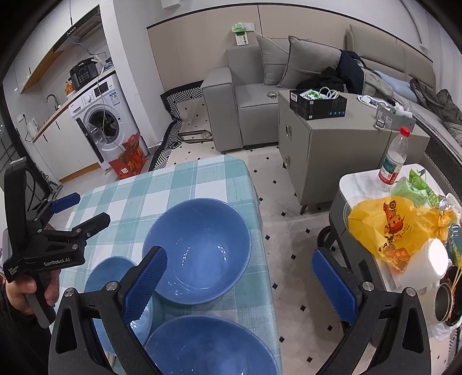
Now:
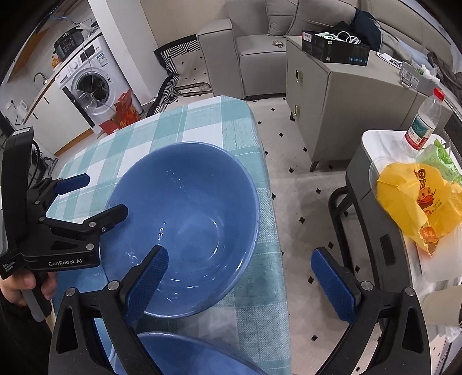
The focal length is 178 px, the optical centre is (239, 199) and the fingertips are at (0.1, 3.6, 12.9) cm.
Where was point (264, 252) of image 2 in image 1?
[254, 272]
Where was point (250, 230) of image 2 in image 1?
[244, 256]
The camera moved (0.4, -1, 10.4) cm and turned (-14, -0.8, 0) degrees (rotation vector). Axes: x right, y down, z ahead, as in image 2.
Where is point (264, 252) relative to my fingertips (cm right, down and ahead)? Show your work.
Same point in image 1: (254, 272)
Lens distortion: too large to triangulate
Estimated depth ≈ 19.8 cm
Right of the camera ≈ 2.9 cm
Down from the camera ≈ 6.2 cm
Offset = (right, down, depth) − fingertips = (2.9, 6.2, 19.8) − (0.1, 3.6, 12.9) = (2.8, 2.6, 6.9) cm
Between the fingers? no
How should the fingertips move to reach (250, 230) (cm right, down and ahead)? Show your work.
Same point in image 1: (244, 256)
Lens distortion: too large to triangulate
Estimated depth ≈ 13.3 cm
Right of the camera = (x − centre x) × depth / focal length = (250 − 239) × 13.3 / 178 = 0.8 cm
Down from the camera = (y − centre y) × depth / focal length = (230 − 199) × 13.3 / 178 = 2.3 cm
Offset = (right, down, depth) − fingertips = (0.8, 2.3, 13.3) − (0.1, 3.6, 12.9) = (0.7, -1.3, 0.4) cm
Between the fingers? maybe
